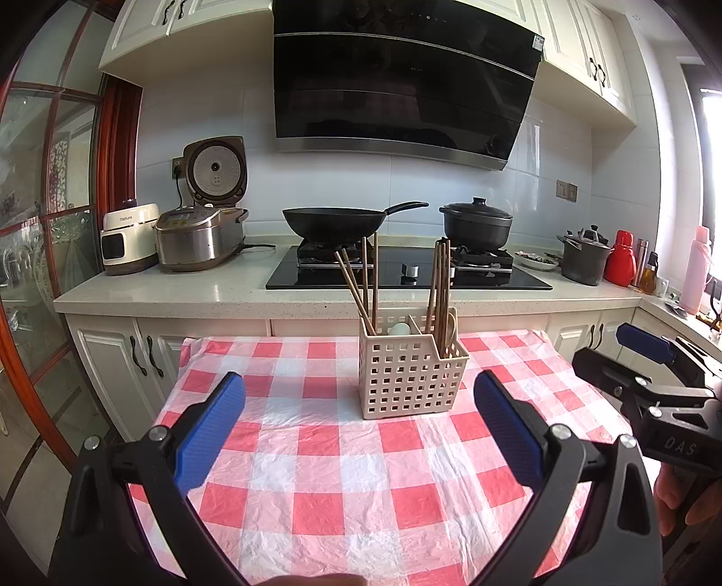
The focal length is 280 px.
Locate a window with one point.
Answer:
[711, 135]

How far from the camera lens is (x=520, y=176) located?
3.507ft

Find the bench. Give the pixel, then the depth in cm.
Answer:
[343,473], 29.2 cm

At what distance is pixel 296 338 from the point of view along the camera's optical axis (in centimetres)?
59.3

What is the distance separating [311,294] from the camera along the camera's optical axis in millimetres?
586

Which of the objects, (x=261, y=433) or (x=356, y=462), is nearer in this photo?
(x=356, y=462)

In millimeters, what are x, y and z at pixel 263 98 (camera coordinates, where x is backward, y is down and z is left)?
(-850, -782, 380)

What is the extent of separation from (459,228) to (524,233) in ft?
2.110

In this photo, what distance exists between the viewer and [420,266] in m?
0.805

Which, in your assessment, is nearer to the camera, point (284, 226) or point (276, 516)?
point (276, 516)

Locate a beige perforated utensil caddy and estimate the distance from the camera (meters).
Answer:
[412, 377], 0.356 meters

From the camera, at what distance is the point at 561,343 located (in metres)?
0.714

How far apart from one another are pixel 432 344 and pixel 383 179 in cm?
87.2

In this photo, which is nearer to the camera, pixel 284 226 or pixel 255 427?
pixel 255 427

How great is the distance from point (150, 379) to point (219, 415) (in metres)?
0.779

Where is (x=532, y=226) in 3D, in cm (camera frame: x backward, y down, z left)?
(-117.0, -34.8, -85.9)

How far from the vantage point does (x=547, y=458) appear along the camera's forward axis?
6.0 cm

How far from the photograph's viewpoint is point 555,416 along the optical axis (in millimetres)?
355

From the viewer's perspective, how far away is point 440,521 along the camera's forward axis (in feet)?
0.734

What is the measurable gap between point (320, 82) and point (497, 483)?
105.5cm
